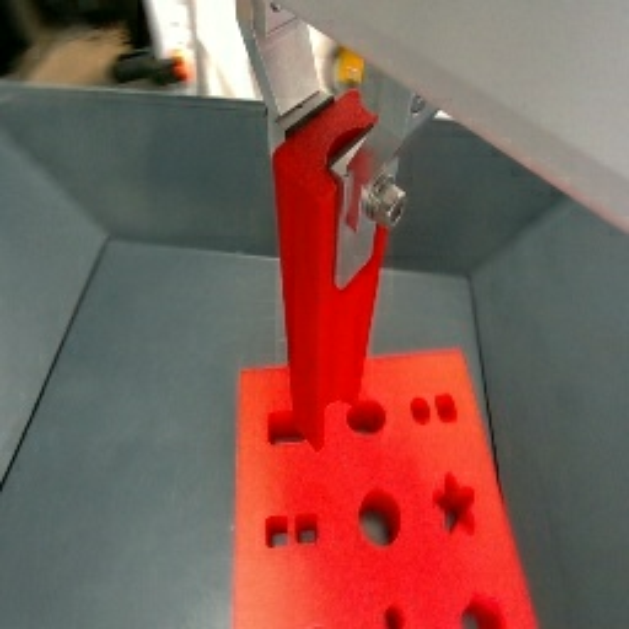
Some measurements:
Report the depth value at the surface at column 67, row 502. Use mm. approximately 375 mm
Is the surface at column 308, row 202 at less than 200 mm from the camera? yes
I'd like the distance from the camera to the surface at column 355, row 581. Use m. approximately 0.30 m
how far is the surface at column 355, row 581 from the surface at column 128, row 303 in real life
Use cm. approximately 36 cm
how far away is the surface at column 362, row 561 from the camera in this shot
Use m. approximately 0.31 m
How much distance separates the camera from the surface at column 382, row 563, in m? approximately 0.31 m
